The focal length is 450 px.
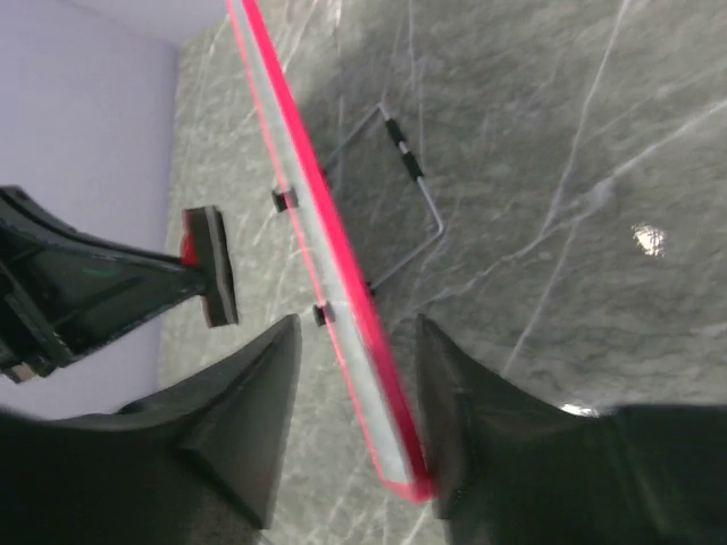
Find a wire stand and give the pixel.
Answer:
(411, 165)

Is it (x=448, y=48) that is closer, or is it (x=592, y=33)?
(x=592, y=33)

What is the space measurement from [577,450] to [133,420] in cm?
5.8

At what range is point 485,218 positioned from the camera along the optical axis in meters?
0.35

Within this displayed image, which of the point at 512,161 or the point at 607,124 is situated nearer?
the point at 607,124

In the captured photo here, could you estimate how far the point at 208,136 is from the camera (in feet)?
2.28

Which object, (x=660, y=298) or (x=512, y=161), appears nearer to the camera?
(x=660, y=298)

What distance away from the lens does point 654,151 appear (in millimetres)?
269

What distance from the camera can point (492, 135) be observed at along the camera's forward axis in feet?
1.14

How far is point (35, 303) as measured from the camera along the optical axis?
0.23 m

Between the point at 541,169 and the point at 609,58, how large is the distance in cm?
8.0

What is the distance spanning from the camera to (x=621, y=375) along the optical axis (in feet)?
0.92

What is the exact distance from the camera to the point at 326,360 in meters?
0.48

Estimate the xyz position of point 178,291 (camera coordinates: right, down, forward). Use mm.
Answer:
(-114, 12, 261)

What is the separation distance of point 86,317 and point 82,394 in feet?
2.15

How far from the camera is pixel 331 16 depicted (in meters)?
0.49

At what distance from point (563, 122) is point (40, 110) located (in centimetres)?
76.5

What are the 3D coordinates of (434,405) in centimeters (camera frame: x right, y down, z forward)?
(1.3, 2.8, 9.3)
